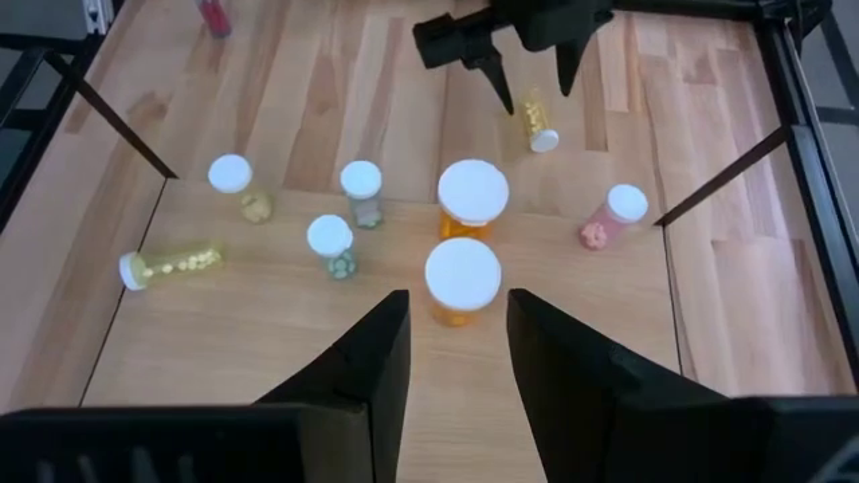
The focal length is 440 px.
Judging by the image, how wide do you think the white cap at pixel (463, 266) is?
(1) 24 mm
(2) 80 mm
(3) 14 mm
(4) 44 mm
4
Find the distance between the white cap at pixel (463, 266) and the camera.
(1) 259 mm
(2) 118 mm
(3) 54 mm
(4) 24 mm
1
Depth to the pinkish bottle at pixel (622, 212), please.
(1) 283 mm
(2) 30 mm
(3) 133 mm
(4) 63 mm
1
